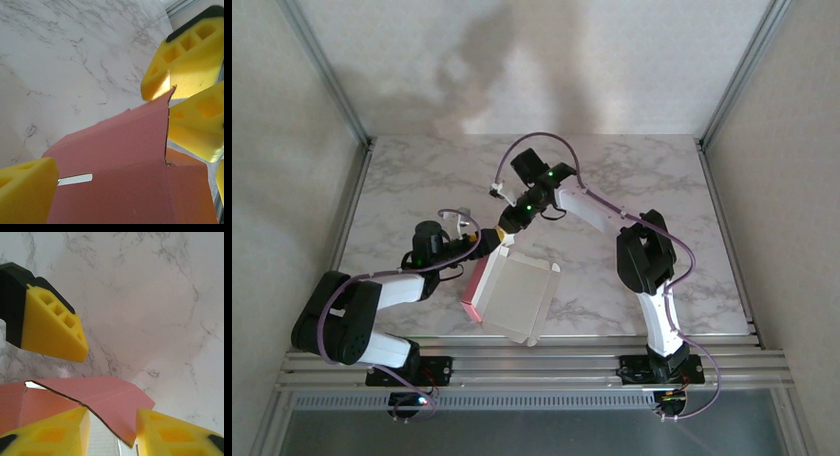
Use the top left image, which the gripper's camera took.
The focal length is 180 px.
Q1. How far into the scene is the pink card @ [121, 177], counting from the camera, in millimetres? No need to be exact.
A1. approx. 87 millimeters

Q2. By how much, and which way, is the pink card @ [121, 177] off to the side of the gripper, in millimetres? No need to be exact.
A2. 7 millimeters left

